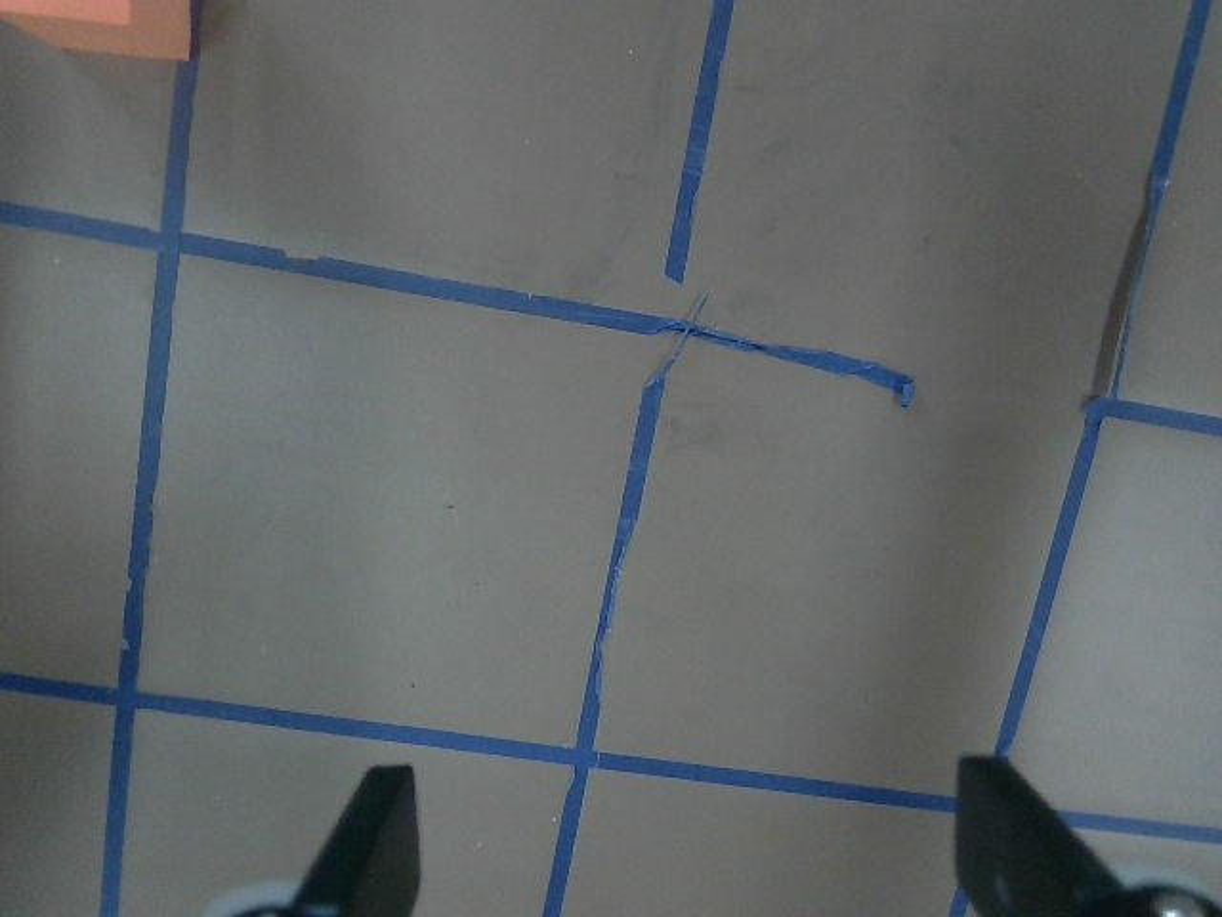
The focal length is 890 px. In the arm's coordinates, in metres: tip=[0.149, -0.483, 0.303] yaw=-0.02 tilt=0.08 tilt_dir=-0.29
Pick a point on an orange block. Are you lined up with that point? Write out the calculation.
Orange block: pixel (167, 39)
Where the gripper would land: (597, 499)
Error right in the picture ≈ -0.187 m
Error up in the picture ≈ 0.219 m
Picture right, in the arm's axes = (cos(yaw), sin(yaw)) = (cos(-0.02), sin(-0.02)) = (1.000, -0.020)
Picture up, in the arm's axes = (-sin(yaw), cos(yaw)) = (0.020, 1.000)
Move = error right × picture right + error up × picture up = -0.187 × (1.000, -0.020) + 0.219 × (0.020, 1.000) = (-0.183, 0.223) m
New position = tip + move = (0.149, -0.483) + (-0.183, 0.223) = (-0.034, -0.260) m
Distance to move = √((-0.183)² + 0.223²) = 0.288 m
Lined up (within 0.02 m)? 0.288 ≥ 0.02, so no
